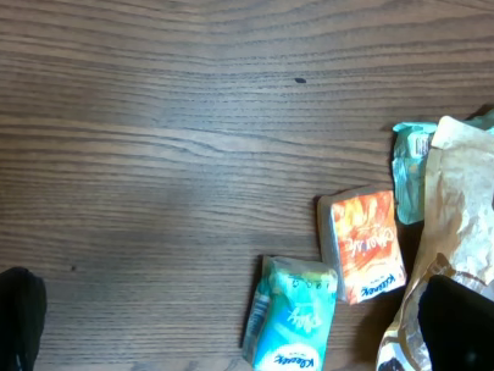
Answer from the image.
Q: A crop window starts centred on the image; to bring it closer to the smaller nut packet at [356, 223], should it slide left or right?
A: right
Q: If pixels are streamed from the bottom row upward, does the teal packet at [294, 302] arrive before the smaller nut packet at [356, 223]?
A: yes
Q: After applying np.flipud to the image, which would appear lower, the teal packet at [294, 302] or the smaller nut packet at [356, 223]?
A: the smaller nut packet
Q: If the gripper must move toward the teal packet at [294, 302], should it shift right or left in this view?
A: right
Q: Reading the camera's view from left to right, is the gripper reached after the smaller nut packet at [356, 223]?
A: no
